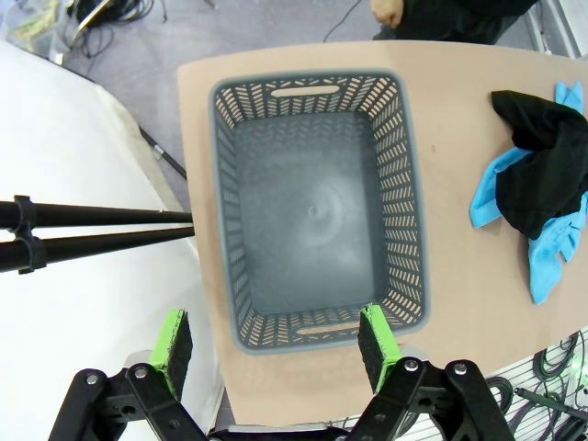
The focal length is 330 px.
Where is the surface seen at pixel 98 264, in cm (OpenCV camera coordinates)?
(-41.6, 8.2, 65.1)

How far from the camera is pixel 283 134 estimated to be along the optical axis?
1.522ft

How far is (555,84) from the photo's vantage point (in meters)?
0.480

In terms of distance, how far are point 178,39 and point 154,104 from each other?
1.098ft

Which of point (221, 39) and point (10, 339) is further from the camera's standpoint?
point (221, 39)

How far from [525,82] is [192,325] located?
1092 mm

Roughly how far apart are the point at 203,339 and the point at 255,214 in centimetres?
80.2

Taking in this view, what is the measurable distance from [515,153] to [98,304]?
83.1 cm

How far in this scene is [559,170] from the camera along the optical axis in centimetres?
34.3

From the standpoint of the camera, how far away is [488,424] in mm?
69

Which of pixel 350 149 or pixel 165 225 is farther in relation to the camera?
pixel 165 225

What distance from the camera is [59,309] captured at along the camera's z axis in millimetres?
472

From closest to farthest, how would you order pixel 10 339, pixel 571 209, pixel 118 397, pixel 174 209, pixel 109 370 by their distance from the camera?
pixel 118 397, pixel 10 339, pixel 571 209, pixel 109 370, pixel 174 209

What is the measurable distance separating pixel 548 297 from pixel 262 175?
0.576 metres

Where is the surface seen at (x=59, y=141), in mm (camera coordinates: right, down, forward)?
(-656, -243, 780)

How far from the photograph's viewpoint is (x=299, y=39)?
4.341 feet

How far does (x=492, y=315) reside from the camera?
486 mm

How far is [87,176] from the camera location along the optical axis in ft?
2.765

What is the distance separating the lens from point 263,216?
0.466m

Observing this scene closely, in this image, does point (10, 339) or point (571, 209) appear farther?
point (571, 209)

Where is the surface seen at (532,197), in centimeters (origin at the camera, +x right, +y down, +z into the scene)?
(33.6, -4.1, 37.1)

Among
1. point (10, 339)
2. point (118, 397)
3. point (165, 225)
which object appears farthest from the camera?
point (165, 225)

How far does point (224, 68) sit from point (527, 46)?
188.5 centimetres
